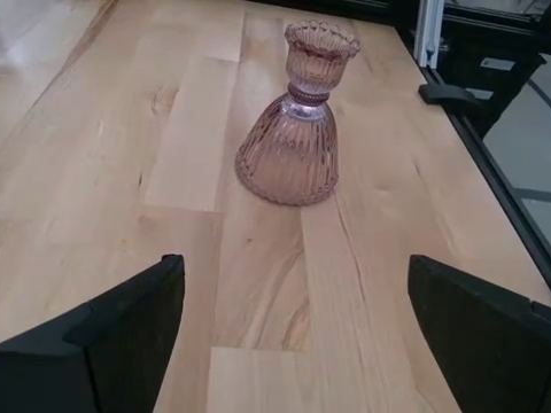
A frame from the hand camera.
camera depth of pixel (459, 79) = 53.2 centimetres
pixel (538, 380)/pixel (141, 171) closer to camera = pixel (538, 380)
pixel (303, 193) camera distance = 23.1 centimetres
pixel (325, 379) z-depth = 16.3 centimetres
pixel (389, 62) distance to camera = 40.9 centimetres
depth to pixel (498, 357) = 7.2 centimetres
